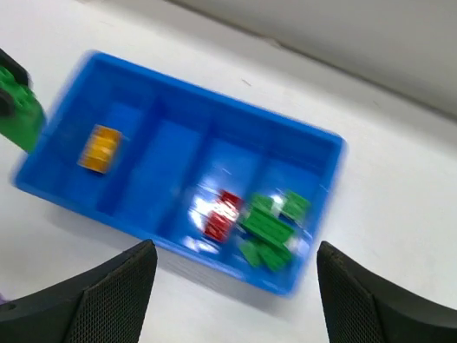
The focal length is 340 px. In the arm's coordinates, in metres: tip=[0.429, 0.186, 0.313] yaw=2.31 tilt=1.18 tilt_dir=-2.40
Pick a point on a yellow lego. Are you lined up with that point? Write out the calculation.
Yellow lego: pixel (100, 148)
Where the gripper would land if lowered vertically: (246, 292)
Error right in the picture ~ -0.201 m
Error up in the picture ~ 0.187 m
Picture right, in the arm's axes = (cos(yaw), sin(yaw)) = (cos(2.31), sin(2.31)) = (-0.674, 0.739)
Picture up, in the arm's axes = (-sin(yaw), cos(yaw)) = (-0.739, -0.674)
Move = error right * picture right + error up * picture up = -0.201 * (-0.674, 0.739) + 0.187 * (-0.739, -0.674) = (-0.003, -0.275) m
Goal = tip + move = (0.429, 0.186) + (-0.003, -0.275) = (0.426, -0.089) m
Distance to move = sqrt((-0.003)**2 + (-0.275)**2) = 0.275 m
Lined up (within 0.02 m)? 0.275 >= 0.02, so no
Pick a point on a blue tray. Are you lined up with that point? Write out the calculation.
Blue tray: pixel (194, 142)
Where the gripper would land if lowered vertically: (246, 292)
Error right in the picture ~ -0.075 m
Error up in the picture ~ 0.207 m
Picture right, in the arm's axes = (cos(yaw), sin(yaw)) = (cos(2.31), sin(2.31)) = (-0.674, 0.739)
Picture up, in the arm's axes = (-sin(yaw), cos(yaw)) = (-0.739, -0.674)
Move = error right * picture right + error up * picture up = -0.075 * (-0.674, 0.739) + 0.207 * (-0.739, -0.674) = (-0.102, -0.195) m
Goal = tip + move = (0.429, 0.186) + (-0.102, -0.195) = (0.327, -0.009) m
Distance to move = sqrt((-0.102)**2 + (-0.195)**2) = 0.220 m
Lined up (within 0.02 m)? 0.220 >= 0.02, so no
